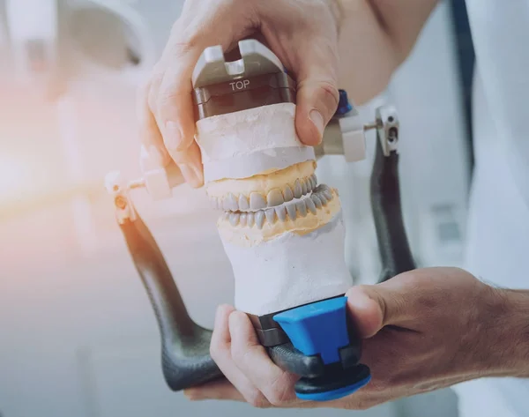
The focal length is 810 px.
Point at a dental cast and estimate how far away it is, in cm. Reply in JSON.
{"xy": [272, 211], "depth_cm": 41.4}
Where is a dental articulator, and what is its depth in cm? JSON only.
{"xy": [271, 225], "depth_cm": 41.5}
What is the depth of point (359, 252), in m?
0.58
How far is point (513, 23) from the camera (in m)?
0.53
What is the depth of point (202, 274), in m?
0.58
